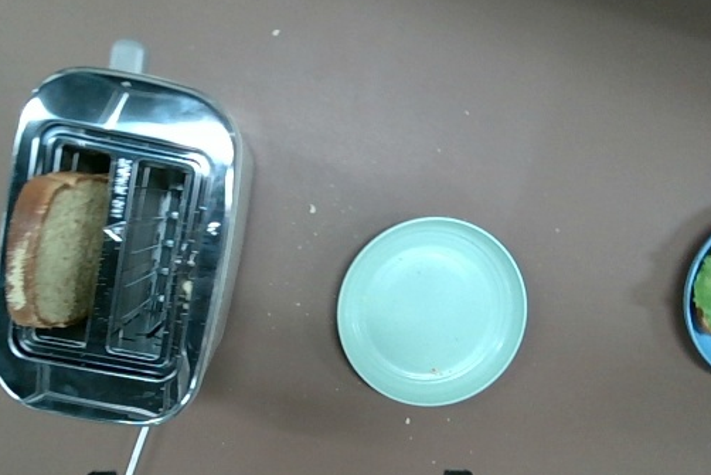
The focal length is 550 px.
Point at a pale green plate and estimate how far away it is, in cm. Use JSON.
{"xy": [434, 295], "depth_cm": 58.0}
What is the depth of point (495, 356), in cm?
58.4
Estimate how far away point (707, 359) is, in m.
0.600
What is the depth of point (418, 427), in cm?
60.6
